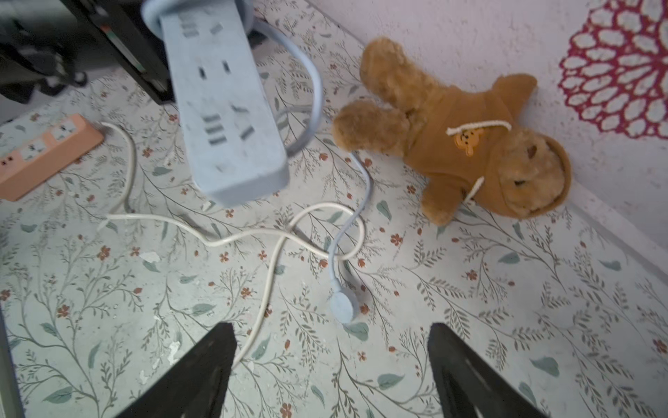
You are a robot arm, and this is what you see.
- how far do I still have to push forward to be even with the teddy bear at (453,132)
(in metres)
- approximately 0.247 m
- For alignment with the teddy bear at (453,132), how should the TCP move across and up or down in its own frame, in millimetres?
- 155 mm to the right; 30 mm up
